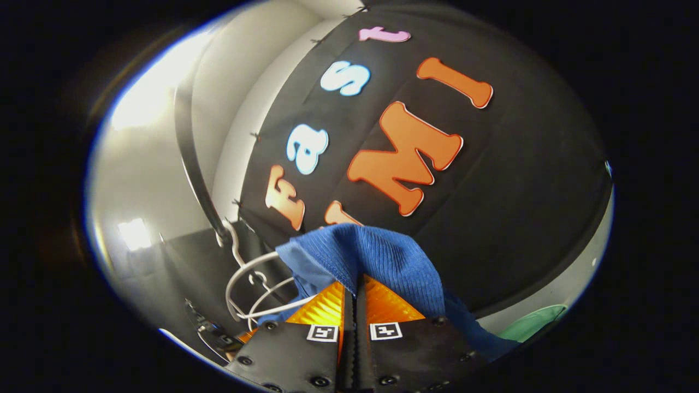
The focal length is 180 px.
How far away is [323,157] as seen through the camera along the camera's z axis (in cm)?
73.0

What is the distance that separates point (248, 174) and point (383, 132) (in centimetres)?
95.4

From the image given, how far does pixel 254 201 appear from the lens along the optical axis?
1064 mm

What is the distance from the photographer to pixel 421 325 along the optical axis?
61mm

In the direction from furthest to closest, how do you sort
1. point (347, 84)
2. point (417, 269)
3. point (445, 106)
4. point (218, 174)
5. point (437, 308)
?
point (218, 174) → point (347, 84) → point (445, 106) → point (417, 269) → point (437, 308)

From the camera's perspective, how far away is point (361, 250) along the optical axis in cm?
14.2

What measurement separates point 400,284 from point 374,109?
653mm

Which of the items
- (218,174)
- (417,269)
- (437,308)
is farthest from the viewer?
(218,174)

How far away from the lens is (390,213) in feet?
2.130

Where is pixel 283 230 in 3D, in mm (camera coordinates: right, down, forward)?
(-403, 201, 971)

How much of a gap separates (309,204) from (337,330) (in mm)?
787

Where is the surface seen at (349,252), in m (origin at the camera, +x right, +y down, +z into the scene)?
(-0.002, 0.049, 0.136)

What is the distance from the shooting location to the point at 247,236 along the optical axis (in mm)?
1052

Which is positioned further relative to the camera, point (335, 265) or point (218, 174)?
point (218, 174)

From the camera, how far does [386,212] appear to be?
2.152 feet

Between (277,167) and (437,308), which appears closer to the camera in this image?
(437,308)

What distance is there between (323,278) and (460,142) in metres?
0.605

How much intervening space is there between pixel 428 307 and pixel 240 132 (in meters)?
1.463

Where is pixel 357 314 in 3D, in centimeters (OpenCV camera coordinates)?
(0.4, 7.5, 8.1)

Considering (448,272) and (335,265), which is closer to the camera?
(335,265)

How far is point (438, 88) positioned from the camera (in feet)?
1.471

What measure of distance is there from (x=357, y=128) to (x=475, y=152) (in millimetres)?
453

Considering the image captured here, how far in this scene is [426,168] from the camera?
55.5 centimetres
